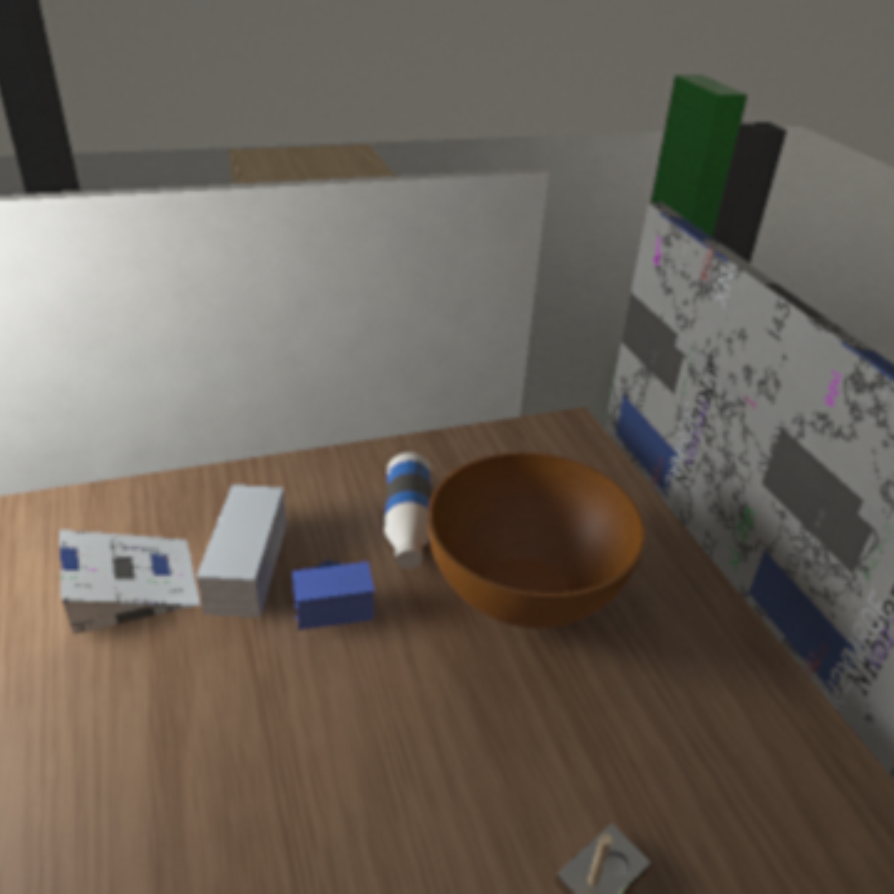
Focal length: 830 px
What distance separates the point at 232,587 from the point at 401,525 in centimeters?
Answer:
20
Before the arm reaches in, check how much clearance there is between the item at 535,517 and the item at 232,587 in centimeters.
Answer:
18
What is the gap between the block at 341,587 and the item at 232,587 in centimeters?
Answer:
3
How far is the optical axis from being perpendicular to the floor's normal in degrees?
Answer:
36
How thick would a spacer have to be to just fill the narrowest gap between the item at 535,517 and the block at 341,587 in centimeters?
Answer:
7
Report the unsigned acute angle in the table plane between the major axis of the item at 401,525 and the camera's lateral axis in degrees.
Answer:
88
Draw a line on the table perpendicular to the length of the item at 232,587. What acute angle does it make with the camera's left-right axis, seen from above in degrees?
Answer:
0
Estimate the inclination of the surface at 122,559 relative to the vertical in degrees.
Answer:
68
